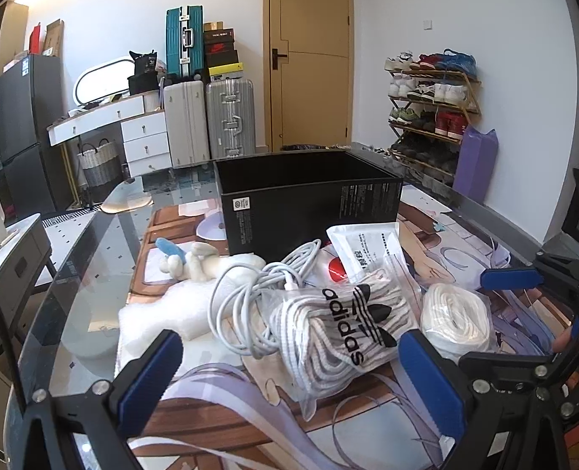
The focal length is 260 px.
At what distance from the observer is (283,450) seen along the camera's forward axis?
98mm

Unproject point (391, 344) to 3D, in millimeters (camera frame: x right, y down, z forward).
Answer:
(58, 62, 129)

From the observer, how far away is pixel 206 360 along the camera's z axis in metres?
0.147

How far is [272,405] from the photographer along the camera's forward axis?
4.81 inches

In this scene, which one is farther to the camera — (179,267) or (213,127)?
(213,127)

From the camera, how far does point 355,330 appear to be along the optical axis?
0.412 feet

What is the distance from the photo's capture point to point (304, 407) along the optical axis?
119mm

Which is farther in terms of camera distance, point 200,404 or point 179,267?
point 179,267

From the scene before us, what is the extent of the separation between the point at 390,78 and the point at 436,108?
2.248 ft

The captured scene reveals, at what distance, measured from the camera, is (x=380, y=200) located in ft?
0.791

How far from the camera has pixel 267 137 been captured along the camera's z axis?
93.41 inches

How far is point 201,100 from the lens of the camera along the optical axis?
1.587 m

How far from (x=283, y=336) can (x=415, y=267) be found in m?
0.170

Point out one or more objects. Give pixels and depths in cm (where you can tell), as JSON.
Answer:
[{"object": "coiled white cable", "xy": [251, 301]}, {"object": "open black box", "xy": [306, 195], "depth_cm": 21.4}, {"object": "white plush toy", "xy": [196, 267], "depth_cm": 19.7}]

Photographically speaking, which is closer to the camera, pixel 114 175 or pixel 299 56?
pixel 114 175

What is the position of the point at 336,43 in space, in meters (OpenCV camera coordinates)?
(0.454, -1.931, 2.038)

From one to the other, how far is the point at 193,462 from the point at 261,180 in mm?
291

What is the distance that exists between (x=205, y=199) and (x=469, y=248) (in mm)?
376
